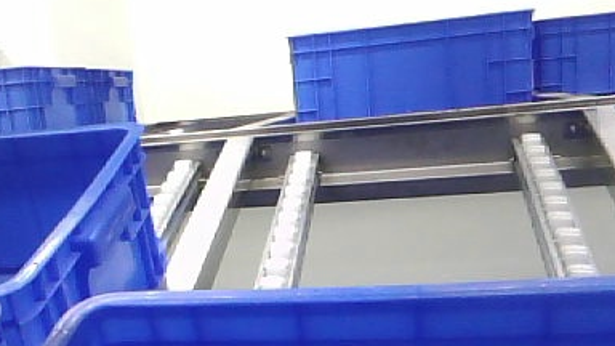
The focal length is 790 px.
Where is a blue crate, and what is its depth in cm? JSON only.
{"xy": [466, 61], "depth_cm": 142.7}
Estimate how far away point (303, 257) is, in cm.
94.1
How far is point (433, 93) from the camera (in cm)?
145.1
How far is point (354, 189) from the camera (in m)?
1.115
